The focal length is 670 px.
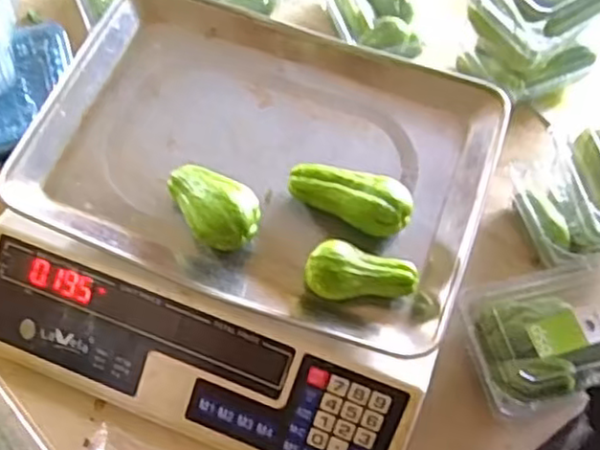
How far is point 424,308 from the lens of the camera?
1.532ft

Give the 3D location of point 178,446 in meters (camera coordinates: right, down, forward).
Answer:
(-0.092, 0.167, 0.485)

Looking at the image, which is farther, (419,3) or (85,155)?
(419,3)

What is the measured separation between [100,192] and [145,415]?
0.564 ft

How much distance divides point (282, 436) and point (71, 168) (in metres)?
0.253

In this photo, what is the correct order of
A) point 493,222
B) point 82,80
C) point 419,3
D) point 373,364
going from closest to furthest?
point 373,364
point 82,80
point 493,222
point 419,3

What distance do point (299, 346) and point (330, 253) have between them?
0.228 ft

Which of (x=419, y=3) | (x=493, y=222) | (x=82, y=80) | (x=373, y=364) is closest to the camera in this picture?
(x=373, y=364)

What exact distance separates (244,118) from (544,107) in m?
0.320

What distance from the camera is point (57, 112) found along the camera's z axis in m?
0.504

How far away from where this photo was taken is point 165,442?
487 mm

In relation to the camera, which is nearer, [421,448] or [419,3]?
[421,448]

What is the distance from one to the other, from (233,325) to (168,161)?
0.448ft

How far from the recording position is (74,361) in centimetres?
49.4

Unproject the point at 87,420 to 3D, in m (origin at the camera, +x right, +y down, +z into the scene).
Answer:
(-0.167, 0.154, 0.502)

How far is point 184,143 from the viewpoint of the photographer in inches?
20.27

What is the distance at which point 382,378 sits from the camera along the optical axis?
458 millimetres

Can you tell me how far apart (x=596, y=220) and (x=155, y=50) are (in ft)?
1.184

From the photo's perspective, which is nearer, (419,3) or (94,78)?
(94,78)

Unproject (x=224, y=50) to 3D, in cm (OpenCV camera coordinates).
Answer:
(-6.5, -14.4, 56.1)

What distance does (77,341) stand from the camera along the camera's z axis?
19.35 inches

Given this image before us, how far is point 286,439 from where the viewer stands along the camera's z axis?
1.565ft

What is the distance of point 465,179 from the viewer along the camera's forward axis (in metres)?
0.513
